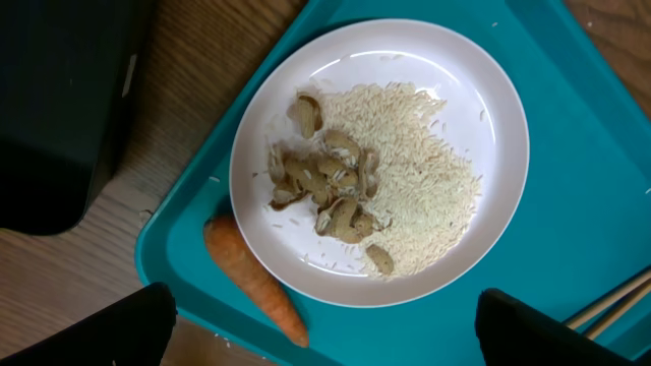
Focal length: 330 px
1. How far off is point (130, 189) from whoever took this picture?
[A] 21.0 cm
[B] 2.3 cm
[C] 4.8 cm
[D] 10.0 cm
[A]
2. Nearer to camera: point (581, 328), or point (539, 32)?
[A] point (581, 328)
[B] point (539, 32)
[B]
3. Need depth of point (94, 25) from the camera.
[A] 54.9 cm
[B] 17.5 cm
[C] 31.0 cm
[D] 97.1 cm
[B]
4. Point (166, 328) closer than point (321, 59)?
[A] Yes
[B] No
[A]
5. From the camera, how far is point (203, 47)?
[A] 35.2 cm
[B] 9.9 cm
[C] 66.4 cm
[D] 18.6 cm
[D]
